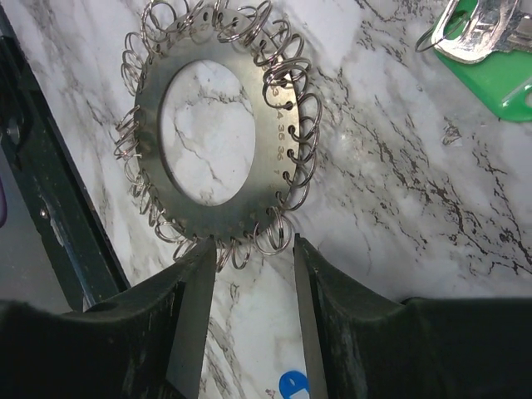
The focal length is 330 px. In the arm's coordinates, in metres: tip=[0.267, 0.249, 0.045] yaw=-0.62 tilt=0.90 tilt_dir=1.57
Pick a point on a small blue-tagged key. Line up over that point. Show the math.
Small blue-tagged key: at (293, 382)
Where the gripper would land: (291, 229)
Error right in the image ≈ 0.000 m
Error up in the image ≈ -0.093 m
Image right, in the arm's axes = (cos(yaw), sin(yaw)) = (cos(-0.62), sin(-0.62)) = (0.814, -0.581)
Image up, in the arm's axes = (-sin(yaw), cos(yaw)) = (0.581, 0.814)
Move = error right · image right + error up · image up = 0.000 · (0.814, -0.581) + (-0.093) · (0.581, 0.814) = (-0.054, -0.076) m
Target = tip + move = (0.267, 0.249) + (-0.054, -0.076) = (0.213, 0.173) m
Distance to move = √((-0.054)² + (-0.076)²) = 0.093 m
Already lined up (within 0.02 m)? 0.093 ≥ 0.02, so no
